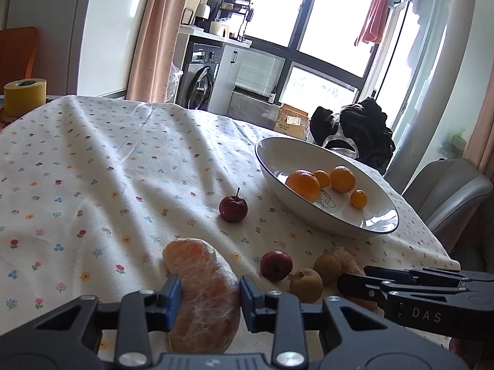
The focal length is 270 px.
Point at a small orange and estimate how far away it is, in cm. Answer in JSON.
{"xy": [301, 182], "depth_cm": 27.8}
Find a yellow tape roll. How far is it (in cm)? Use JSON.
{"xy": [25, 94], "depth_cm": 32.2}
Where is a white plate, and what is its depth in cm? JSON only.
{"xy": [282, 156], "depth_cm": 35.6}
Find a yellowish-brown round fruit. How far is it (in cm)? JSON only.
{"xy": [305, 285], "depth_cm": 18.3}
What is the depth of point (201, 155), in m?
0.33
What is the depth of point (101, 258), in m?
0.17
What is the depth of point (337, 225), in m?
0.24
